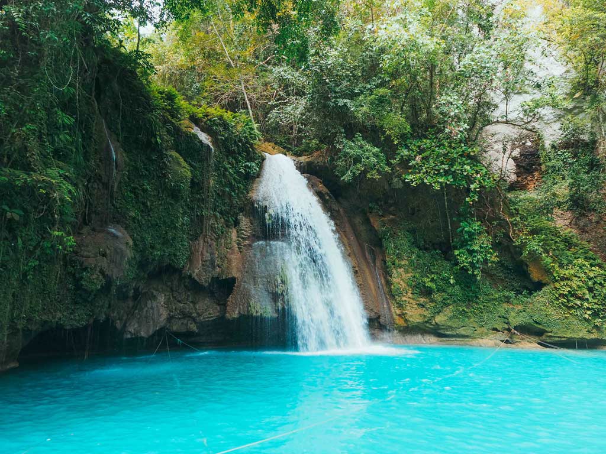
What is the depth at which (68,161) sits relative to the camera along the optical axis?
7086mm

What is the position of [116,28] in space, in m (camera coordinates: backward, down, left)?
(-7.51, -3.89, 3.64)

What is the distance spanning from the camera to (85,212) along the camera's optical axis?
8.00 meters

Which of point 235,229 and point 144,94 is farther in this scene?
point 235,229

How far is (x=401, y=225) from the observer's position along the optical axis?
13.7 metres

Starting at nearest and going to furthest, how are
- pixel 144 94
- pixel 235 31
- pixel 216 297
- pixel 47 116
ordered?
pixel 47 116 → pixel 144 94 → pixel 216 297 → pixel 235 31

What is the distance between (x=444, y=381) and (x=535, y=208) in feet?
29.6

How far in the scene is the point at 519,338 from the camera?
11.5m

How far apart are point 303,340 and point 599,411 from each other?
6.44 m

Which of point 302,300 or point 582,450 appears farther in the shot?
point 302,300

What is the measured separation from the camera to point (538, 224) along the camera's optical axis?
1281 centimetres

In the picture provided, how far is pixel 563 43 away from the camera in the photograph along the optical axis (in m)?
14.0

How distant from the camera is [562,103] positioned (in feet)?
40.3

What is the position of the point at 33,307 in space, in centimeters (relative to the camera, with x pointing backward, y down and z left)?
(-699, 146, 491)

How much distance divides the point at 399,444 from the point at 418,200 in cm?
1039

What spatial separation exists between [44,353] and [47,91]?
680 centimetres

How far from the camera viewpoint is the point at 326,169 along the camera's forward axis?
13.9m

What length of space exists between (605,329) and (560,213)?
4.70 m

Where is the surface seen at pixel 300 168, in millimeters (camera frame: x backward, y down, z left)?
(-14031, -2152, 76)

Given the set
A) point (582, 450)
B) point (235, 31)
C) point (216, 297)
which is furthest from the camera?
point (235, 31)

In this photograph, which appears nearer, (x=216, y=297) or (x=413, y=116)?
(x=216, y=297)

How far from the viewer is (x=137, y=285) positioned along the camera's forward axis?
9.23 meters

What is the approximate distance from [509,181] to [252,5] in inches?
500
